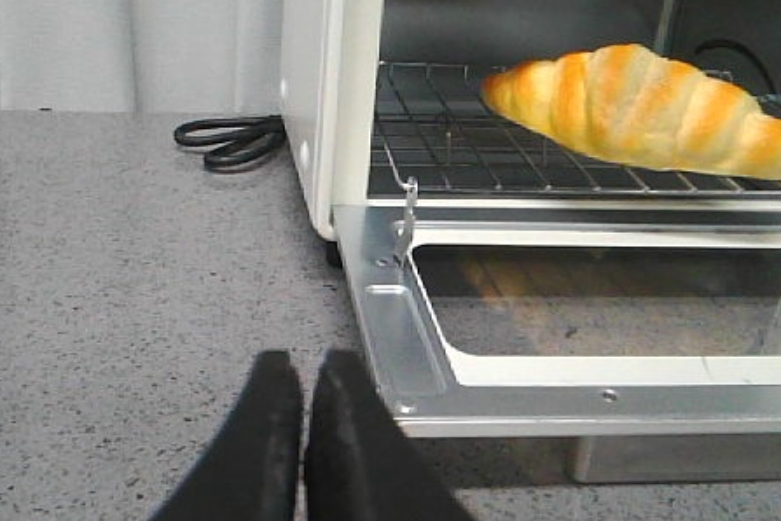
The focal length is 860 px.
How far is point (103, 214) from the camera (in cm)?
50.7
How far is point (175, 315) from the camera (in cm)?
40.9
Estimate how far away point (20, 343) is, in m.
0.382
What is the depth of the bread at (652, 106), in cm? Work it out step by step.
Actual size ≈ 5.3 cm
Endpoints: (633, 165), (668, 60)
Size in the image = sqrt((668 - 633)^2 + (165 - 60)^2) = 111 px
Distance from the camera = focal length * actual size / size in the image = 860 * 5.3 / 111 = 41.1 cm
